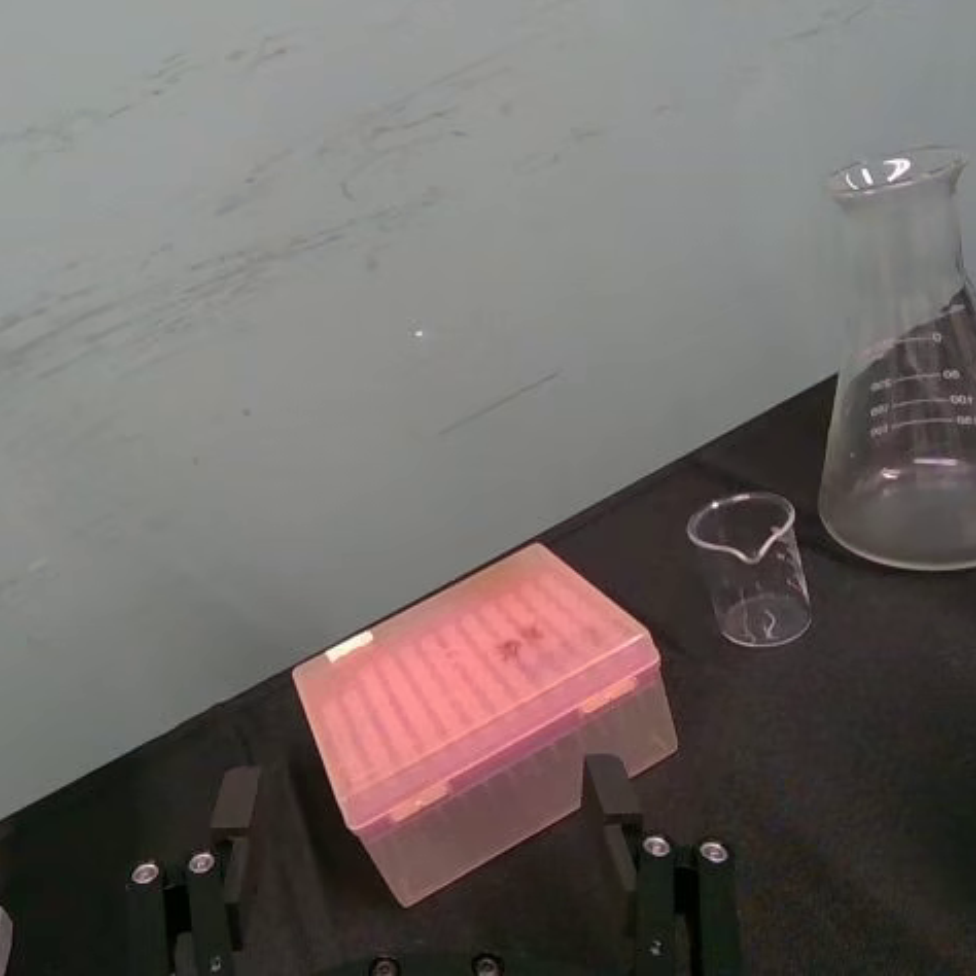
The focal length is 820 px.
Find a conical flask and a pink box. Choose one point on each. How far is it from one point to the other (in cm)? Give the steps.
Conical flask: pixel (935, 381), depth ~ 29.5 cm
Pink box: pixel (482, 709), depth ~ 27.3 cm
Offset across the image ~ 20.2 cm
Depth offset = 29.5 - 27.3 = 2.2 cm
Straight-line distance = sqrt(offset across the image**2 + depth offset**2) = sqrt(20.2**2 + 2.2**2) = 20.3 cm
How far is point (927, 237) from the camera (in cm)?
28.7
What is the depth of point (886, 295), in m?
0.297
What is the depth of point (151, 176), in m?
0.550
